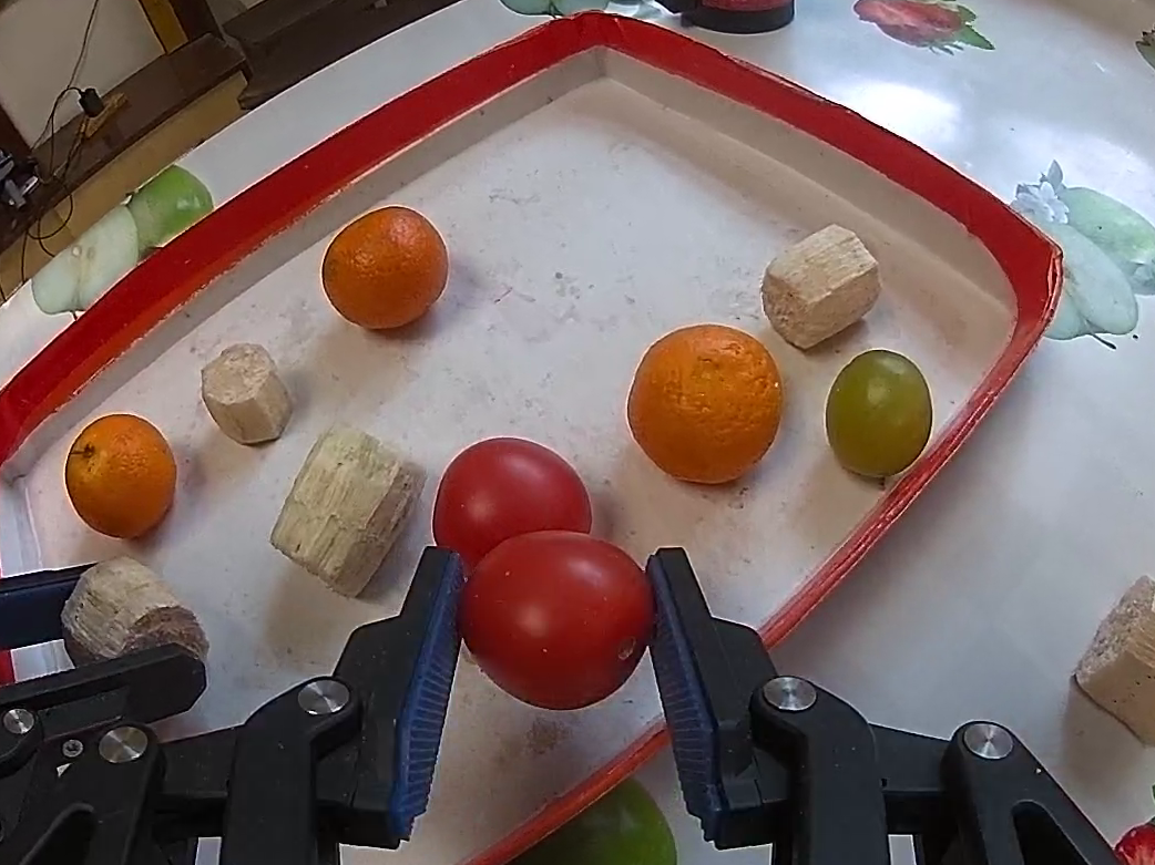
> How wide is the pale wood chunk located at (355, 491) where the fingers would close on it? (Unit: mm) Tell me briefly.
Width-wise, the pale wood chunk located at (355, 491) comes in at 26mm.
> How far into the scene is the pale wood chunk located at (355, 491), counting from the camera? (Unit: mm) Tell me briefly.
The estimated depth of the pale wood chunk located at (355, 491) from the camera is 143mm.
